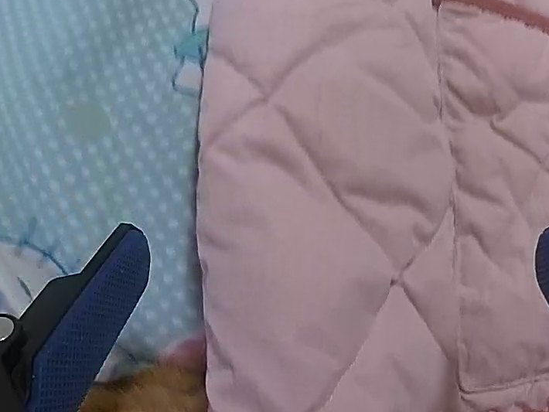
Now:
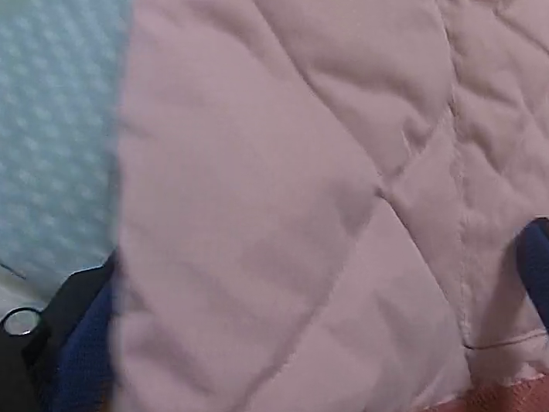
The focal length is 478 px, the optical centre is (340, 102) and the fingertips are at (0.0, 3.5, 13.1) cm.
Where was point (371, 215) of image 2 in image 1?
[386, 299]
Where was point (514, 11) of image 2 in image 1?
[507, 122]
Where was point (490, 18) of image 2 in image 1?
[487, 130]
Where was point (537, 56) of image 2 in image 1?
[526, 161]
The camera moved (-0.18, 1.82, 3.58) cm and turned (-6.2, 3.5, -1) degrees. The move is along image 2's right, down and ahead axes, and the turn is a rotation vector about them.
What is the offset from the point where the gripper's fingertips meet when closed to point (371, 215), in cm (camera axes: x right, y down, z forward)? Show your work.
In image 1: (386, 299)
Lens distortion: too large to triangulate
Estimated depth ≈ 9.4 cm
Right of the camera = (x - centre x) · depth / focal length = (371 - 340) · 9.4 / 478 = 0.6 cm
Down from the camera = (y - centre y) · depth / focal length = (215 - 102) · 9.4 / 478 = 2.2 cm
Offset = (right, down, depth) - fingertips = (0.6, 2.2, 9.4) - (0.0, 3.5, 13.1) = (0.6, -1.3, -3.7) cm
Between the fingers? no
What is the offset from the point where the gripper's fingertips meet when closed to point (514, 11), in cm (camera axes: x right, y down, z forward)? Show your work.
In image 1: (507, 122)
Lens distortion: too large to triangulate
Estimated depth ≈ 14.0 cm
Right of the camera ≈ 5.4 cm
Down from the camera ≈ -2.8 cm
Offset = (right, down, depth) - fingertips = (5.4, -2.8, 14.0) - (0.0, 3.5, 13.1) = (5.4, -6.3, 0.9) cm
Between the fingers? no
